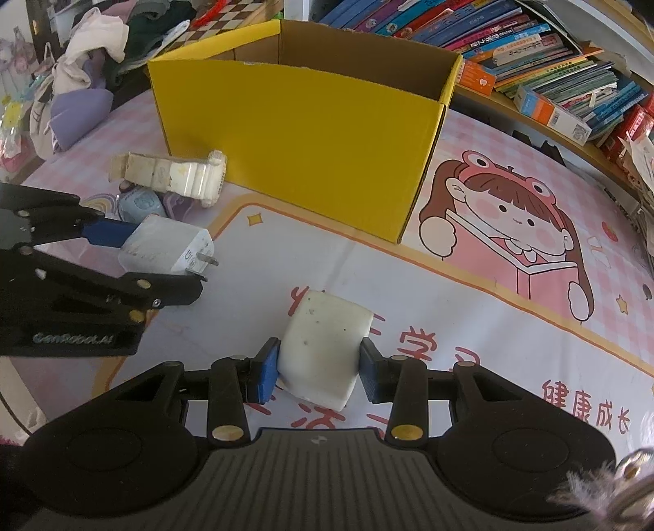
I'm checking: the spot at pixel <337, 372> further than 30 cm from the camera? No
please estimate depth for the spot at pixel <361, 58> Approximately 29.8 cm
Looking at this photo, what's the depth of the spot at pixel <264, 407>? Approximately 15.8 cm
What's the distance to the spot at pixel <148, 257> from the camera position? Approximately 16.3 cm
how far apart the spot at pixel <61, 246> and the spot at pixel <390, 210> Approximately 29.3 cm
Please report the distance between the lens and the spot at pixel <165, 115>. Approximately 22.6 cm
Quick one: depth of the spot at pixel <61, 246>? Approximately 21.4 cm
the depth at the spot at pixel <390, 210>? Approximately 20.5 cm
